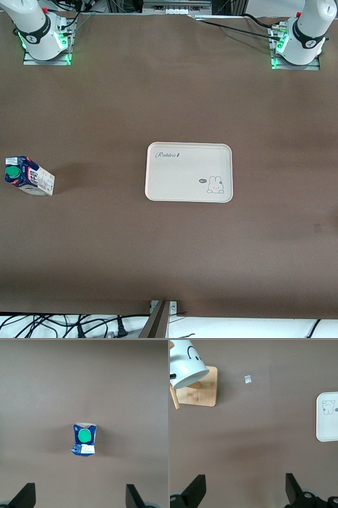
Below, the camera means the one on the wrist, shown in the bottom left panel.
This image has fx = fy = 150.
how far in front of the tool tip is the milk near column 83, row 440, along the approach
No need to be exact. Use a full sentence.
For the fingertips to be even with the milk near column 83, row 440, the arm must advance 23 centimeters.

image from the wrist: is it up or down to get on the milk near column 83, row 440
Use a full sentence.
In the gripper's camera frame, the direction toward the milk near column 83, row 440 is up.

